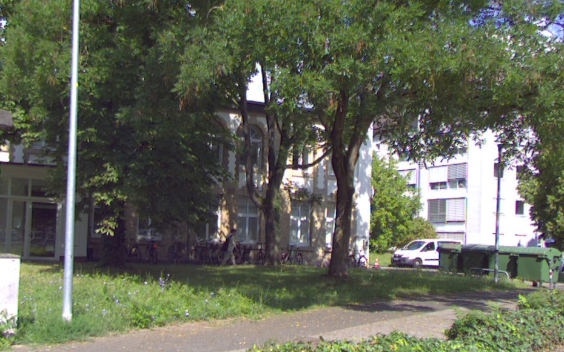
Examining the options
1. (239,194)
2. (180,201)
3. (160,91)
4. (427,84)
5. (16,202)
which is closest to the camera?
(427,84)

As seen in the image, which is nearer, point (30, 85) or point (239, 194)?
point (30, 85)

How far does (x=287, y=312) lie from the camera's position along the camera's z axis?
10.4m

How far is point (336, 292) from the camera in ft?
44.2

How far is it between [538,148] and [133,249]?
17.8 meters

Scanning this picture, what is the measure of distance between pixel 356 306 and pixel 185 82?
5537 millimetres

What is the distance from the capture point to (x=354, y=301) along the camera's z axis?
12.4 meters

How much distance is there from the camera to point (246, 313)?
9.81 m

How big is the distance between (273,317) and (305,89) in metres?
3.62

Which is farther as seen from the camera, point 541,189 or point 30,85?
point 541,189

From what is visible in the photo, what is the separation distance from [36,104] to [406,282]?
37.5 feet

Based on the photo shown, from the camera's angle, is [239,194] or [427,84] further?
[239,194]

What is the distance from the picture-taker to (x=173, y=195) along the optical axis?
13.9m

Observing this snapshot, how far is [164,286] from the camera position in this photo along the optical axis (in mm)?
12582

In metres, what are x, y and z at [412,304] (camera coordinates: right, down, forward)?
(2.54, 2.47, 12.34)

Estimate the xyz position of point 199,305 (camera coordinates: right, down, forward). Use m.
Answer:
(-1.31, 1.97, 9.35)

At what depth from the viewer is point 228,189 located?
95.3 ft

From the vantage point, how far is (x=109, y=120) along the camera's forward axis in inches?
526

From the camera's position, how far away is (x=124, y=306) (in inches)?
336

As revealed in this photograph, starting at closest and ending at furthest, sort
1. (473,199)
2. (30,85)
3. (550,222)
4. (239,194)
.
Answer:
(30,85), (239,194), (550,222), (473,199)

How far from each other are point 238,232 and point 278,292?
17791mm

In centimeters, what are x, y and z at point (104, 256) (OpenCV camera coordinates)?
(-582, 252, 1898)

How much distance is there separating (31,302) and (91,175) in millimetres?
5171
